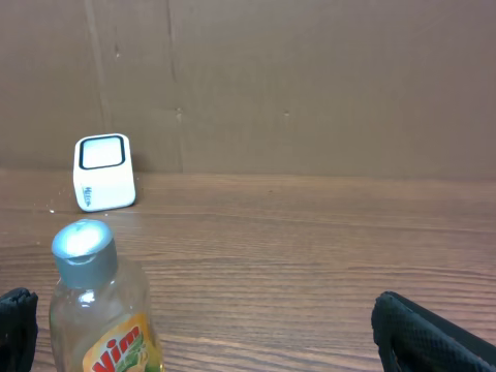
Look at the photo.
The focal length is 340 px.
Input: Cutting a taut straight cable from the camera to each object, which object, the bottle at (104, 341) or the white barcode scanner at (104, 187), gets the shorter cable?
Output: the bottle
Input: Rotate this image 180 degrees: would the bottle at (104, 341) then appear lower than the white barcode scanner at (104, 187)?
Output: no
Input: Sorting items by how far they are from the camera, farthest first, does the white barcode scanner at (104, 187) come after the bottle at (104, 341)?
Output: no
